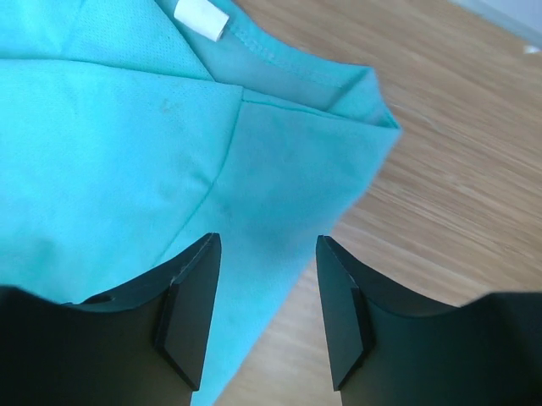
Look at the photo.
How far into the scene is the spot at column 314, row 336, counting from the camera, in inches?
8.2 in
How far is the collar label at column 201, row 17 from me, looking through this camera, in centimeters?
16.5 cm
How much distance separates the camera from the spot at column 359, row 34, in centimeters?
17.9 cm
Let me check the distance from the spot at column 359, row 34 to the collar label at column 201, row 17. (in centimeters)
8.4 cm
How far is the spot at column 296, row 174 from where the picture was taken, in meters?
0.189 m
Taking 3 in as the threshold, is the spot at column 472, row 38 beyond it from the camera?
yes
